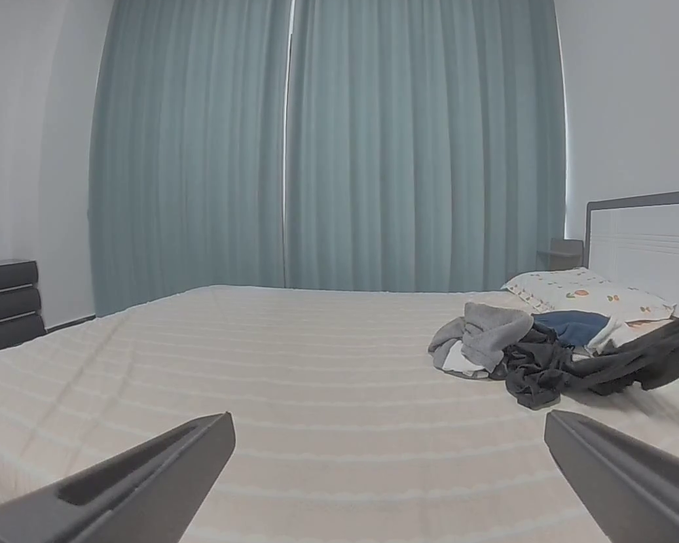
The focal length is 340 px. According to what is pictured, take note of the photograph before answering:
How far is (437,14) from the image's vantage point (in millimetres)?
1684

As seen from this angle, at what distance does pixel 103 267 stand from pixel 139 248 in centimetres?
40.5

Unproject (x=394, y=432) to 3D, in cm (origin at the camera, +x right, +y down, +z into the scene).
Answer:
(8.1, 25.3, 50.3)

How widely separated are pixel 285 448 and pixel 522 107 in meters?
2.066

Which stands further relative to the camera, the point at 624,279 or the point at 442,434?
the point at 624,279

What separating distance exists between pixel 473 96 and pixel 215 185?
1.676 metres

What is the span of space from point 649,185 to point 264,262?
2011 mm

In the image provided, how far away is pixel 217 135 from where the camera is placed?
6.718 feet

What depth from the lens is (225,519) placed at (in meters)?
0.332

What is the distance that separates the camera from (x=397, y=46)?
5.779 ft

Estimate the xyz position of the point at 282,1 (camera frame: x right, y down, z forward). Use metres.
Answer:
(-0.426, -1.751, 1.848)

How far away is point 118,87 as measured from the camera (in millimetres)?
2150

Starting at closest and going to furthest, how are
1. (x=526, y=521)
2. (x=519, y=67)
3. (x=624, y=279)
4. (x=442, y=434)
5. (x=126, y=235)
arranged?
(x=526, y=521) < (x=442, y=434) < (x=624, y=279) < (x=519, y=67) < (x=126, y=235)

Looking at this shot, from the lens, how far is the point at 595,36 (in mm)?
1158

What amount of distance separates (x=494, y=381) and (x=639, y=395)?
296 millimetres

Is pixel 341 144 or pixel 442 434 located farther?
pixel 341 144

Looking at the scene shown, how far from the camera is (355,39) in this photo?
180.1cm

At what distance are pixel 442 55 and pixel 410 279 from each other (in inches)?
53.38

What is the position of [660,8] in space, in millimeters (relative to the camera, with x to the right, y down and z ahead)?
(1140, -964, 682)

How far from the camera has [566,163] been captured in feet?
5.496

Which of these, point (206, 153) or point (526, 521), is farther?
point (206, 153)

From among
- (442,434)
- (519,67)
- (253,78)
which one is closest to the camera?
(442,434)

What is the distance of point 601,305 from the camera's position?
899 mm
